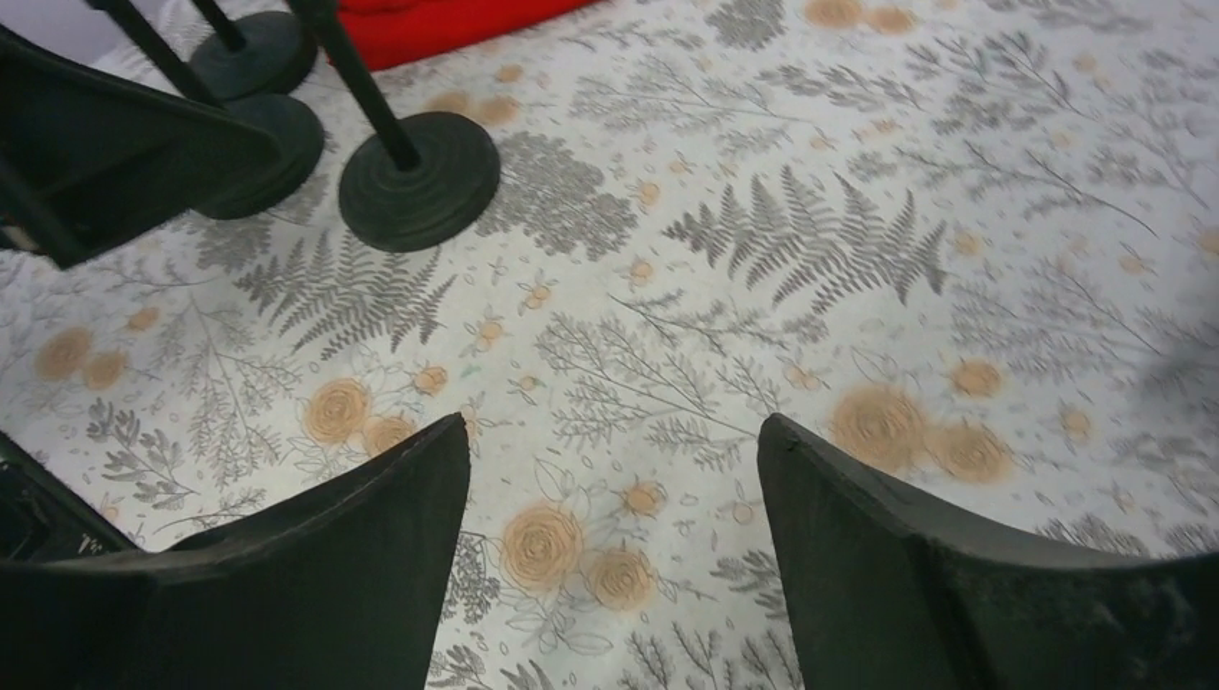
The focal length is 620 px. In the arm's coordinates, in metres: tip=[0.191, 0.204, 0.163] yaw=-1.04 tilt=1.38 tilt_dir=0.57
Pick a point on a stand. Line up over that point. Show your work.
Stand: pixel (420, 173)
Where the gripper would land: (677, 554)
Gap right in the picture ~ -0.150 m
Gap up in the picture ~ 0.234 m
Picture right, in the arm's axes = (cos(yaw), sin(yaw)) = (cos(-1.04), sin(-1.04)) = (0.506, -0.862)
Picture up, in the arm's axes = (-sin(yaw), cos(yaw)) = (0.862, 0.506)
Move = gap right * picture right + gap up * picture up = -0.150 * (0.506, -0.862) + 0.234 * (0.862, 0.506) = (0.126, 0.248) m
Goal = tip + move = (0.191, 0.204) + (0.126, 0.248) = (0.317, 0.452) m
Distance to move = sqrt(0.126**2 + 0.248**2) = 0.278 m
Lined up before moving (within 0.02 m)? 0.278 >= 0.02, so no
